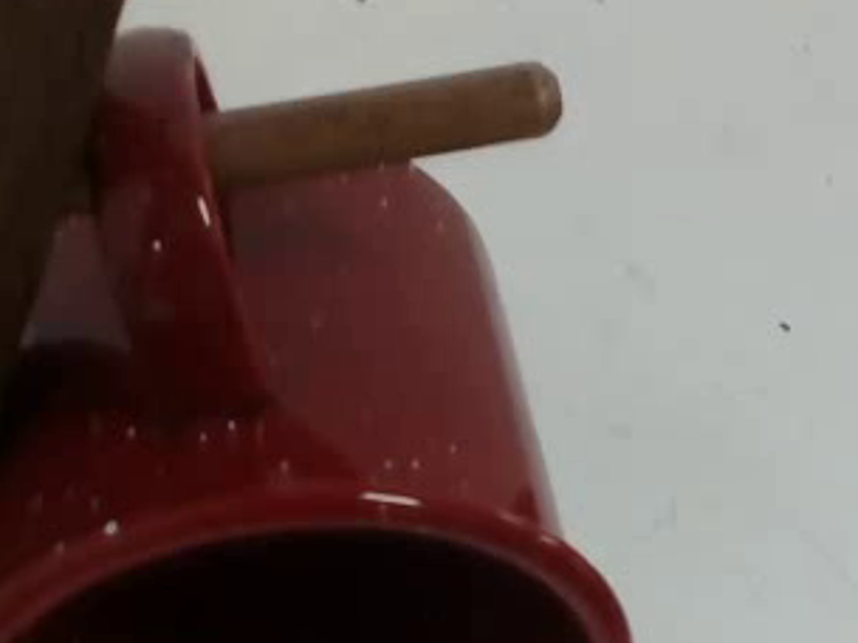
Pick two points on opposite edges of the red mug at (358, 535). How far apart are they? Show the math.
Real span ≈ 8.9 cm
Edges: (6, 428), (622, 616)
Span in the image = √((622 − 6)² + (616 − 428)²) = 644 px
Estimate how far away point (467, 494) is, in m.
0.220
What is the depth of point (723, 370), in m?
0.465
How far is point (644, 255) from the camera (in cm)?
48.2
